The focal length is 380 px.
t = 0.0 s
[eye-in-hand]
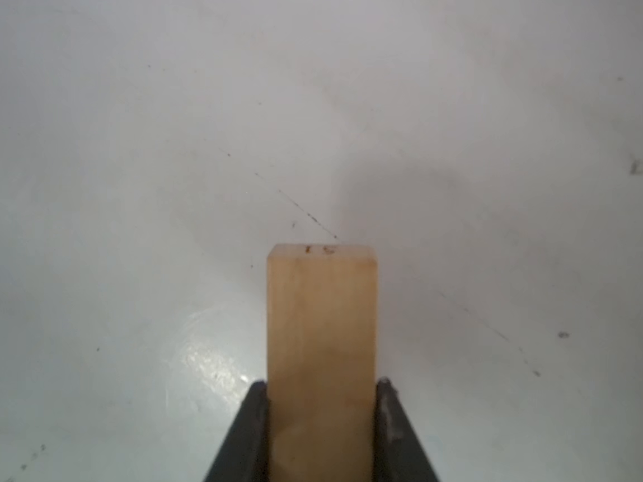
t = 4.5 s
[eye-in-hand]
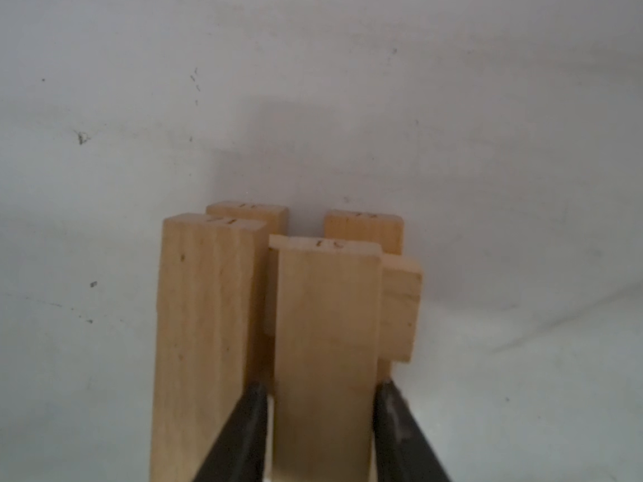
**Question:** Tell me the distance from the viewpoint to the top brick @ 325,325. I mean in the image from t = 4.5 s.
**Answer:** roughly 3.6 in

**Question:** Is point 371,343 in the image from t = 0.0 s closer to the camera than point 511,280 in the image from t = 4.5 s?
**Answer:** yep

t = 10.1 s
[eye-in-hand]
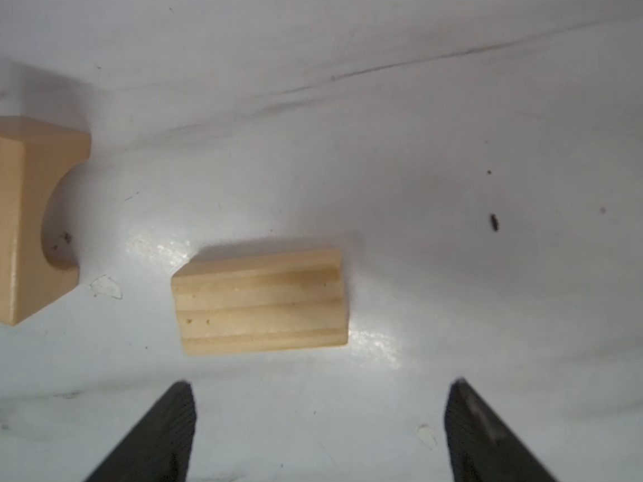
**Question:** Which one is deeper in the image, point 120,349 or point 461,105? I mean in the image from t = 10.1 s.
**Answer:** point 120,349

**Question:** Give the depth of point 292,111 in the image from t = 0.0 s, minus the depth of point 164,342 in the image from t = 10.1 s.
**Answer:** -1.6 in

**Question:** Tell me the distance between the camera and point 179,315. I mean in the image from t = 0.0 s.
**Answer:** roughly 5.2 in

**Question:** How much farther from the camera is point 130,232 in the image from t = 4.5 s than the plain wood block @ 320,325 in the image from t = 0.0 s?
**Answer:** 2.2 in

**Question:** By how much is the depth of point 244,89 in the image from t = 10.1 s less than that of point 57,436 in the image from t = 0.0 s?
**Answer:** 0.8 in

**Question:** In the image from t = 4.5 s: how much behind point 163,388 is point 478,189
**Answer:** roughly 0.8 in

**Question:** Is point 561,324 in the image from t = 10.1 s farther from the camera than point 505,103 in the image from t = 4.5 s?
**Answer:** yep

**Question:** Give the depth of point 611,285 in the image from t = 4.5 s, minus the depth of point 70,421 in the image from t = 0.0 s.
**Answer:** -0.8 in

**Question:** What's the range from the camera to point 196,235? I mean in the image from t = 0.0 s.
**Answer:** roughly 5.0 in

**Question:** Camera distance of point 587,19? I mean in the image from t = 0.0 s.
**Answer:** roughly 4.2 in

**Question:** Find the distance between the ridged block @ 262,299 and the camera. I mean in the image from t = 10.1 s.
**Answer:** roughly 5.2 in

